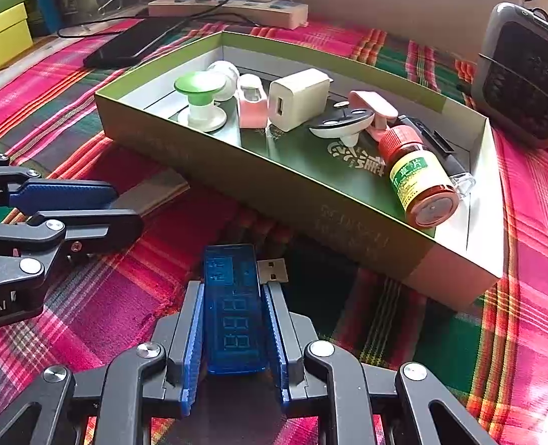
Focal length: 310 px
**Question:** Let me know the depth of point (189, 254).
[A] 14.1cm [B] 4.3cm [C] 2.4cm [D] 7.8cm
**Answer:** [A] 14.1cm

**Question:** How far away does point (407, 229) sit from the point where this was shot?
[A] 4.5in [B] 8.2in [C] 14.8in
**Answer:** [A] 4.5in

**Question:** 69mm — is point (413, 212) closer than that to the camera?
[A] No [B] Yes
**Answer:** [A] No

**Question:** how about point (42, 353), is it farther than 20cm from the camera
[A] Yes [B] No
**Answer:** [B] No

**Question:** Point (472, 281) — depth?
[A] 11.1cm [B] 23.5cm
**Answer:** [A] 11.1cm

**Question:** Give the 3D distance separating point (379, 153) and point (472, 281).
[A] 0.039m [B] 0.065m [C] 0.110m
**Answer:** [C] 0.110m

